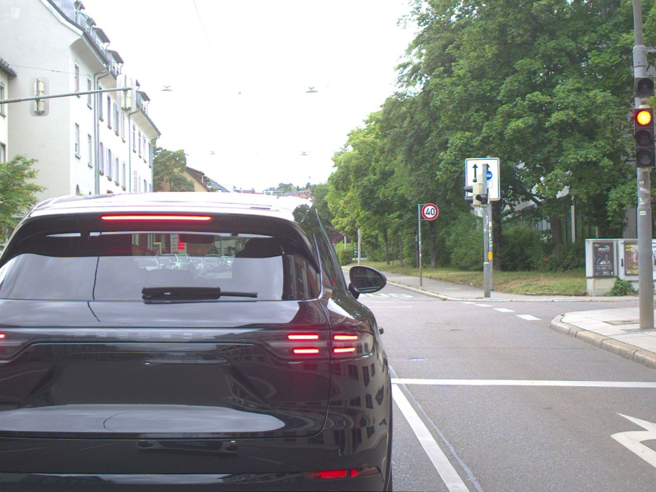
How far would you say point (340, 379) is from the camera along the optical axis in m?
5.34

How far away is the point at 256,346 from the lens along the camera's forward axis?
5.34 m

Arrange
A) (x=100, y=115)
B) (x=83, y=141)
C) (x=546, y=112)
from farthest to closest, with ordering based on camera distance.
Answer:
(x=100, y=115) → (x=83, y=141) → (x=546, y=112)

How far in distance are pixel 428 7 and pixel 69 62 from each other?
21.6m

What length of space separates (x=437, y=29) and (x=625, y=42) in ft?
42.7

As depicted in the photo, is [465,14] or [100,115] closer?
[465,14]

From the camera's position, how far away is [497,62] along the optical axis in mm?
43930

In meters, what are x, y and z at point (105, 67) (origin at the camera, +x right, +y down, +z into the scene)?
(-12.00, -9.55, 75.55)

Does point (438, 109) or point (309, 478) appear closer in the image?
point (309, 478)

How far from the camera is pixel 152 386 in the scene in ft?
17.3

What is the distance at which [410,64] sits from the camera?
52.7 metres

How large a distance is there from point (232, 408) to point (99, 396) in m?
0.52

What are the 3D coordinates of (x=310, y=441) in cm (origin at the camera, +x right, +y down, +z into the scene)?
(-7, 73, 530)

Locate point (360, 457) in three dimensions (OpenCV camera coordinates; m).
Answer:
(0.12, 0.80, 5.37)

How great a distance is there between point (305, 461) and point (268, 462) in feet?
0.49

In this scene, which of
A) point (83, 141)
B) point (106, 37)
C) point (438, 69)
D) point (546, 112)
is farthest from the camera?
point (106, 37)

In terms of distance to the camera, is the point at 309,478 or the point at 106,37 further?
the point at 106,37

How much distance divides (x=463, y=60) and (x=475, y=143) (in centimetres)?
950

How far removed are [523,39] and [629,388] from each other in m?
29.8

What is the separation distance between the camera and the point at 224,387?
5290mm

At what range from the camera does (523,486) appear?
839cm

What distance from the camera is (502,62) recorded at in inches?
1723

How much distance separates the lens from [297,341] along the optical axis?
5.37 meters
